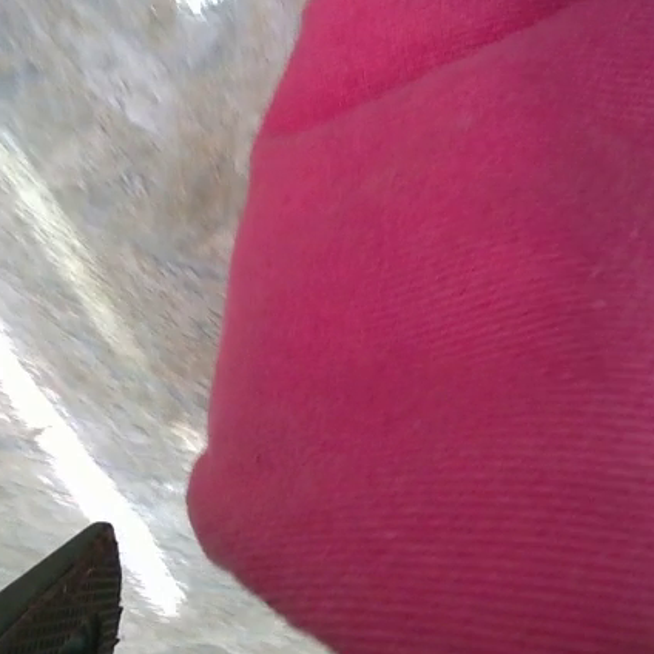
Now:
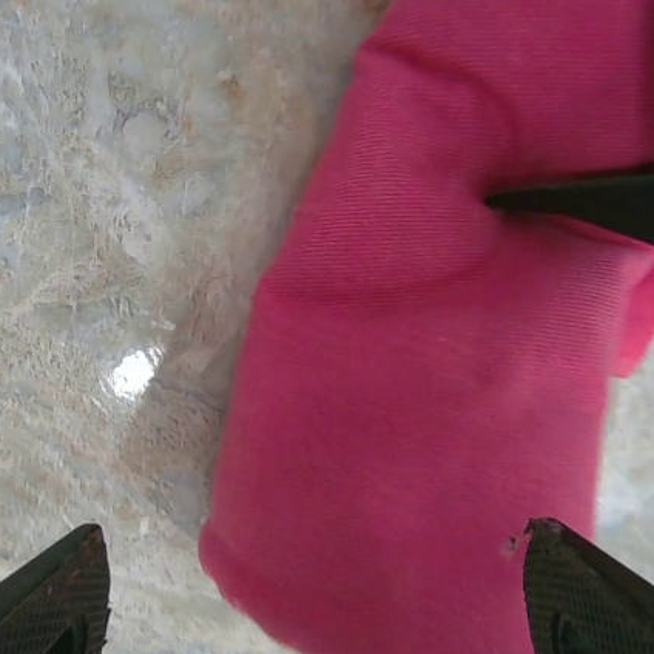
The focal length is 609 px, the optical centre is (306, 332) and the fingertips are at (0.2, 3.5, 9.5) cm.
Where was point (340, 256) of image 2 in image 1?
[343, 55]
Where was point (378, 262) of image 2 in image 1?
[389, 51]
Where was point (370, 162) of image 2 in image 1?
out of view
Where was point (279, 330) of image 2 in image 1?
[280, 176]
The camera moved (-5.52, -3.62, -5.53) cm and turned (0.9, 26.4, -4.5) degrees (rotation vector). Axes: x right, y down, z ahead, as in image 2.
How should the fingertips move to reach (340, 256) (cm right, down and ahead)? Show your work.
Same point in image 1: (343, 55)
Lens distortion: small
Corrected for the turn = (343, 55) rotated by (-0.9, -26.4, 4.5) degrees = (74, 39)
Parallax in x = 74 - 340 = -266 px
Pixels from centre = 74 - 306 = -232 px
Depth = (focal length × move right - pixels from centre × move ahead) / parallax = (609 × (-5.52) - (-232) × (-5.53)) / (-266) = (-3361.68 - 1282.96) / (-266) = -4644.64 / (-266) = 17.5 cm
Right of the camera = (x - centre x) × depth / focal length = (340 - 306) × 17.5 / 609 = 1.0 cm
Down from the camera = (y - centre y) × depth / focal length = (256 - 332) × 17.5 / 609 = -2.2 cm
From the fingertips = (right, down, depth) - fingertips = (1.0, -2.2, 17.5) - (0.2, 3.5, 9.5) = (0.8, -5.7, 8.0) cm
If I closed now, would that point be between the fingertips? no
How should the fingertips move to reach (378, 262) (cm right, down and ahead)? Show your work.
Same point in image 1: (389, 51)
Lens distortion: small
Corrected for the turn = (389, 51) rotated by (-0.9, -26.4, 4.5) degrees = (124, 49)
Parallax in x = 124 - 378 = -254 px
Pixels from centre = 124 - 306 = -182 px
Depth = (focal length × move right - pixels from centre × move ahead) / parallax = (609 × (-5.52) - (-182) × (-5.53)) / (-254) = (-3361.68 - 1006.46) / (-254) = -4368.14 / (-254) = 17.2 cm
Right of the camera = (x - centre x) × depth / focal length = (378 - 306) × 17.2 / 609 = 2.0 cm
Down from the camera = (y - centre y) × depth / focal length = (262 - 332) × 17.2 / 609 = -2.0 cm
From the fingertips = (right, down, depth) - fingertips = (2.0, -2.0, 17.2) - (0.2, 3.5, 9.5) = (1.8, -5.5, 7.7) cm
If I closed now, would that point be between the fingertips? no
